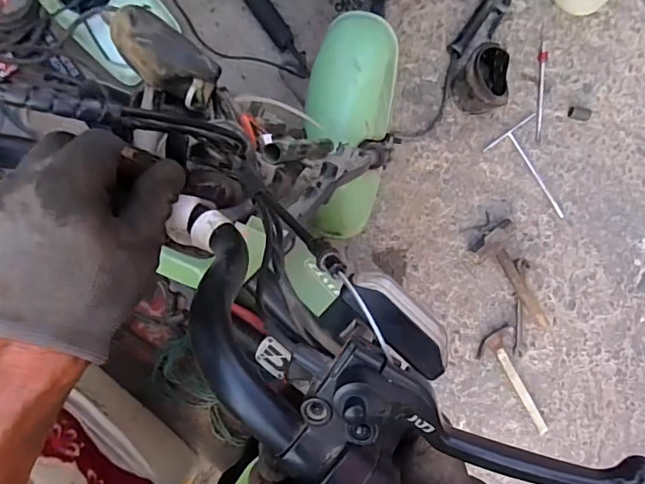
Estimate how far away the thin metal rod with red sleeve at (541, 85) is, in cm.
135.8
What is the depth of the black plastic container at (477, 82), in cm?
125.2
